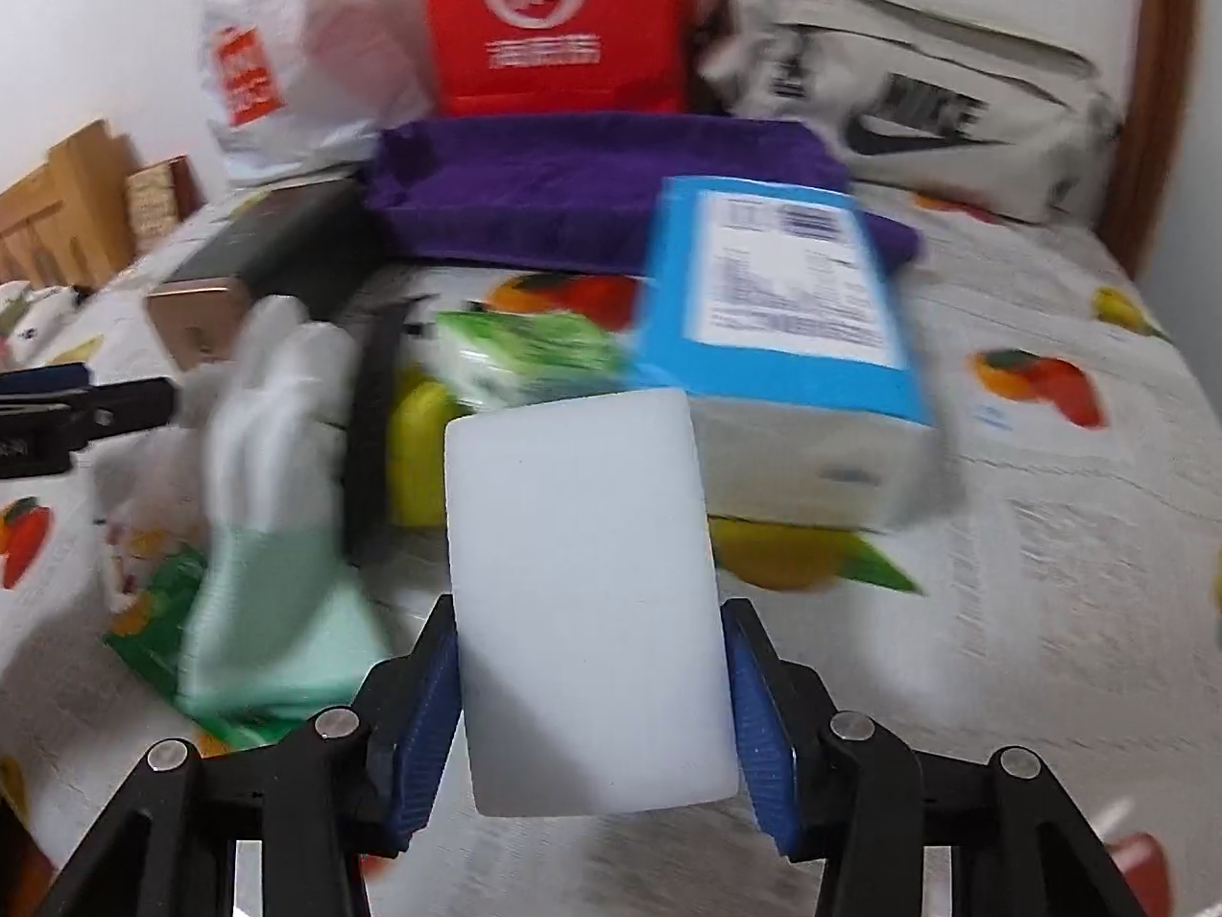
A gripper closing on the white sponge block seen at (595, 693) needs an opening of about 48mm.
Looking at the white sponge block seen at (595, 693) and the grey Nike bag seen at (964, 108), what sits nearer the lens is the white sponge block.
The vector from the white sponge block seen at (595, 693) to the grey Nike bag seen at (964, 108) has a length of 483mm.
